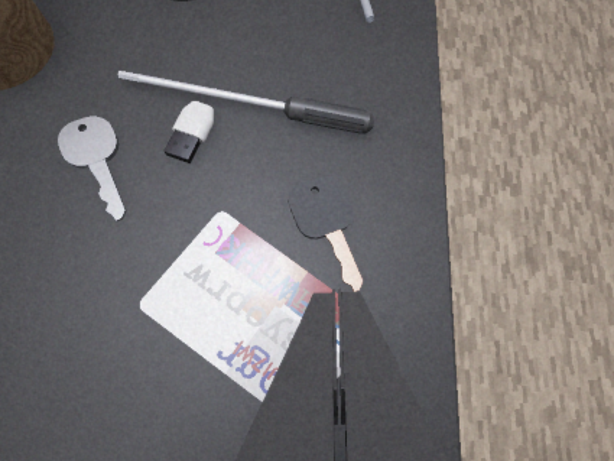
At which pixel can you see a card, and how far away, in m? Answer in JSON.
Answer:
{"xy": [234, 302], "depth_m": 0.172}

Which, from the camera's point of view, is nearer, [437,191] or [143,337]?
[143,337]

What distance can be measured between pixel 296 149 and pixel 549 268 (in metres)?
1.110

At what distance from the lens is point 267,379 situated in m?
0.164

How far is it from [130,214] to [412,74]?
0.160 metres

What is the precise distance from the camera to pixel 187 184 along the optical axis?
188 mm

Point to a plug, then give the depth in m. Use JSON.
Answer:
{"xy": [189, 132], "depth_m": 0.187}

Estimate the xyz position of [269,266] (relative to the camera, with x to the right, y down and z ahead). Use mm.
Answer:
(-17, 16, 178)

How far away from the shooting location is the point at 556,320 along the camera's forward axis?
1020 millimetres

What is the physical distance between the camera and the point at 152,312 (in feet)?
0.556

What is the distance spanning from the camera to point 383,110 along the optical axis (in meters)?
0.206

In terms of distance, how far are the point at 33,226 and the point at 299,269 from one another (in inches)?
4.57

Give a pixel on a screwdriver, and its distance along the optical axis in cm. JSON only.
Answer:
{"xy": [292, 107], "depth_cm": 19.1}

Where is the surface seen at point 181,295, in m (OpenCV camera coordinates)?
(-0.053, 0.028, 0.172)

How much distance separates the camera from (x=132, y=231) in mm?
180

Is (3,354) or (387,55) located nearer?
(3,354)

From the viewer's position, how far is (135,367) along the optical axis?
16.4cm

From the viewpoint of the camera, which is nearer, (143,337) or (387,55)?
(143,337)

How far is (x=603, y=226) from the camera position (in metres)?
1.107

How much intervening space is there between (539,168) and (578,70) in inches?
16.54
